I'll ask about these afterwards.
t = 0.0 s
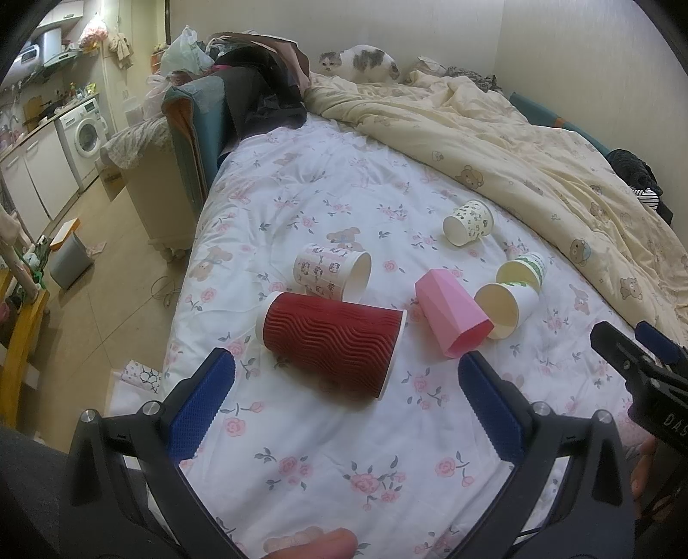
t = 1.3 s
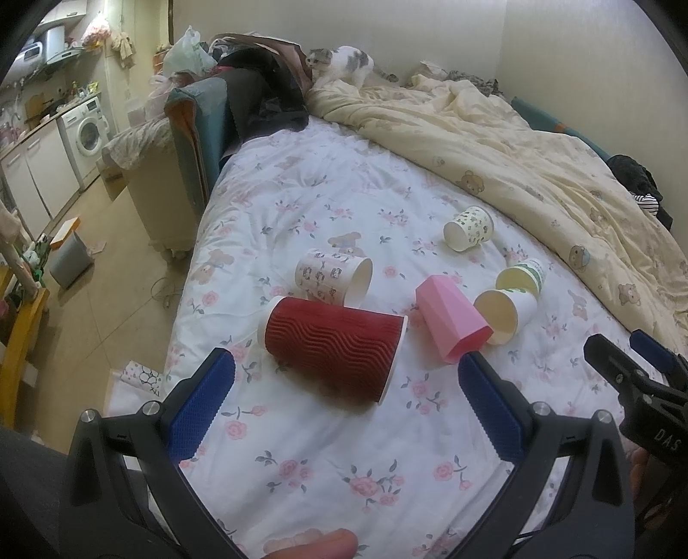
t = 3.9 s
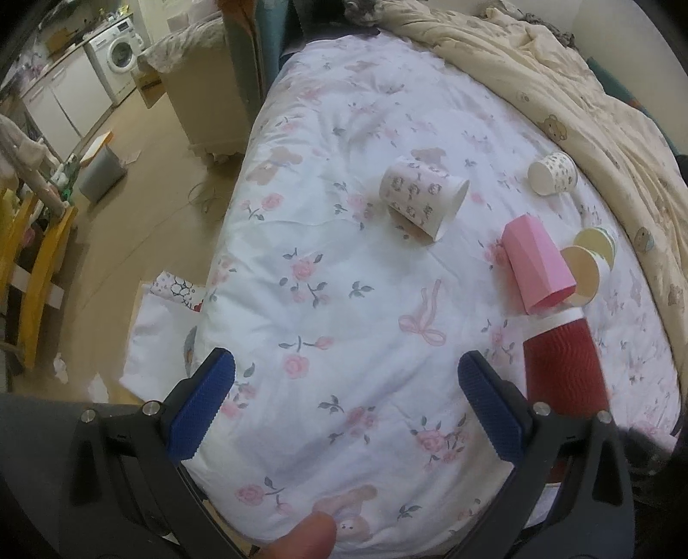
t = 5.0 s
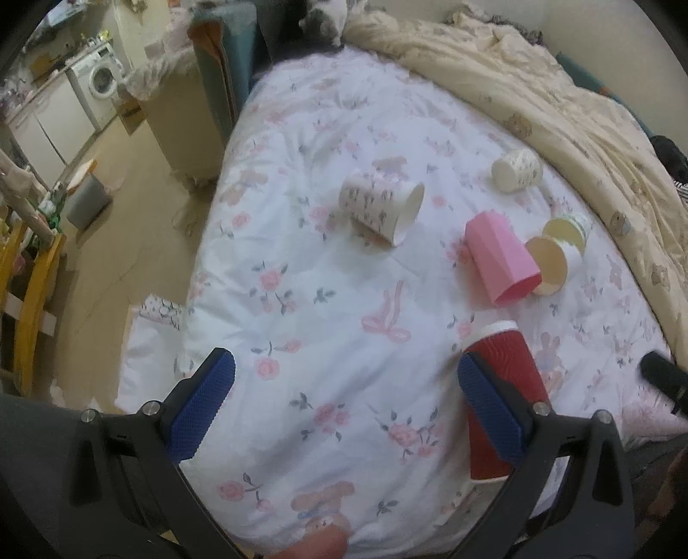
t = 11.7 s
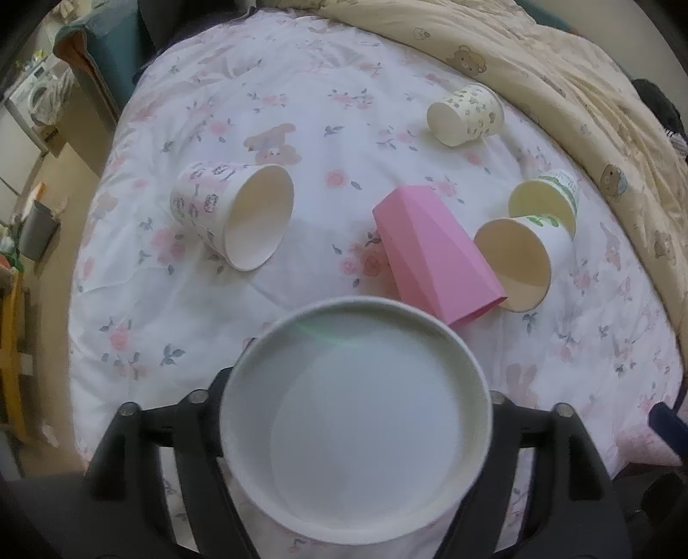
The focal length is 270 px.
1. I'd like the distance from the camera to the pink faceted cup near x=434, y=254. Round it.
15 cm
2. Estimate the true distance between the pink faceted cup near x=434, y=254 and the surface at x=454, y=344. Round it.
8 cm
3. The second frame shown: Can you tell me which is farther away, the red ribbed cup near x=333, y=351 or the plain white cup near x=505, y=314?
the plain white cup
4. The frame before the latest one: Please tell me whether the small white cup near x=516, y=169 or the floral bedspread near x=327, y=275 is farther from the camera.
the small white cup
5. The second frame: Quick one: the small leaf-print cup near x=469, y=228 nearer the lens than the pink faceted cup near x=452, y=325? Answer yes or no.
no
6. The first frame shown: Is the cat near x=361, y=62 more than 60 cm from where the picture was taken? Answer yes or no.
yes
